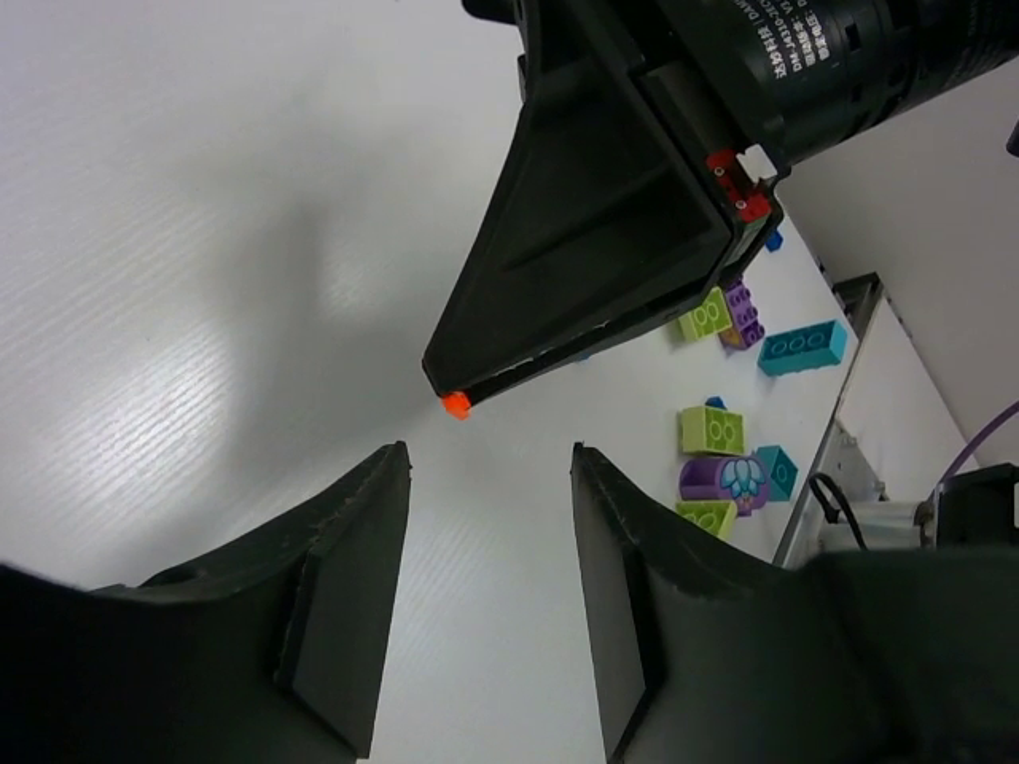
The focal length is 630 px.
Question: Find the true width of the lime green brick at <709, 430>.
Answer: about 3.2 centimetres

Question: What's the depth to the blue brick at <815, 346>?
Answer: about 49.2 centimetres

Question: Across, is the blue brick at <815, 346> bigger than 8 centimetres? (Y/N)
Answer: N

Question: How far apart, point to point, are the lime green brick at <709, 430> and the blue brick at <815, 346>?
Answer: about 13.2 centimetres

